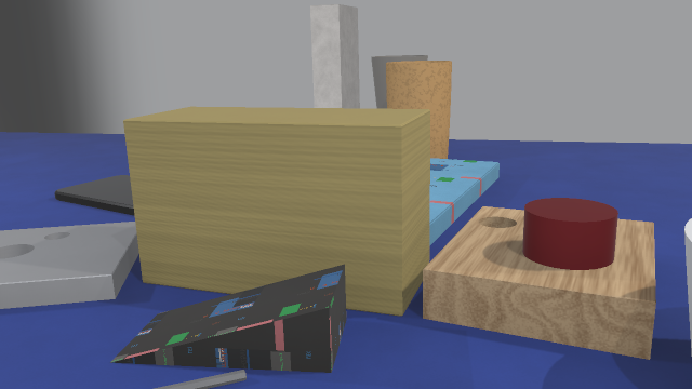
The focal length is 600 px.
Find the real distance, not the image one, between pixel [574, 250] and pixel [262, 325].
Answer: approximately 14.4 cm
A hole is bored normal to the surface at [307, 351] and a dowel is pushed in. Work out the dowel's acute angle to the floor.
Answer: approximately 0 degrees
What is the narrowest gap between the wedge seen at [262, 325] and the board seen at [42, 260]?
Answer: approximately 3.5 cm
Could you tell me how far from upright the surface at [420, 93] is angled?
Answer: approximately 1 degree
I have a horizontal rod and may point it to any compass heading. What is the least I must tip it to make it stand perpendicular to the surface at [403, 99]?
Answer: approximately 1 degree
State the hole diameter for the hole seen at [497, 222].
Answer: approximately 2.2 cm
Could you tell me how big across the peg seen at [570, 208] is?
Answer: approximately 4.2 cm
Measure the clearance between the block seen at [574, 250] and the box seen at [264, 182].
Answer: approximately 1.0 cm
